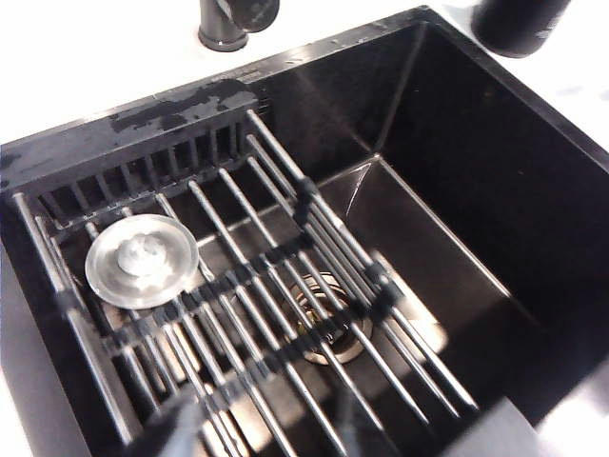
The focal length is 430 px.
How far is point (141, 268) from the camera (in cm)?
34.3
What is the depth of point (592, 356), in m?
0.329
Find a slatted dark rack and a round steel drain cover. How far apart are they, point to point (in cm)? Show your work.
Slatted dark rack: at (186, 338), depth ≈ 34.5 cm
Round steel drain cover: at (143, 261), depth ≈ 34.6 cm
Offset across the image ≈ 7.1 cm
Depth offset = 34.6 − 34.5 = 0.1 cm
Straight-line distance = √(offset across the image² + depth offset²) = √(7.1² + 0.1²) = 7.1 cm
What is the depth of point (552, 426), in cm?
26.6
